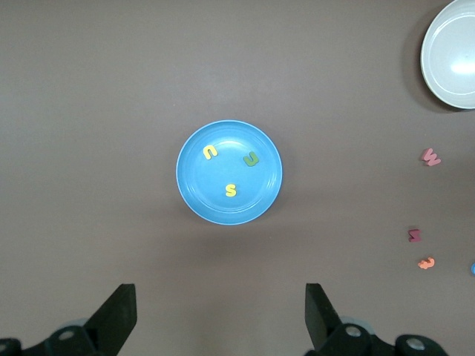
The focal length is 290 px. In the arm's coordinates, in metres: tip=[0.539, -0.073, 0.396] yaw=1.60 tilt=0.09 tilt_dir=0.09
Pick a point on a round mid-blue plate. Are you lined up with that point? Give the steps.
Round mid-blue plate: pixel (228, 163)
Where the gripper would land: (233, 176)
Gap right in the image ≈ -0.009 m
Gap up in the image ≈ 0.025 m
Image right, in the arm's axes = (cos(yaw), sin(yaw)) = (cos(1.60), sin(1.60)) = (-0.029, 1.000)
Image up, in the arm's axes = (-sin(yaw), cos(yaw)) = (-1.000, -0.029)
Move = gap right × image right + gap up × image up = -0.009 × (-0.029, 1.000) + 0.025 × (-1.000, -0.029) = (-0.025, -0.010) m
Target = tip + move = (0.539, -0.073) + (-0.025, -0.010) = (0.514, -0.083) m
Distance to move = √((-0.025)² + (-0.010)²) = 0.027 m
Lined up (within 0.02 m)? 0.027 ≥ 0.02, so no
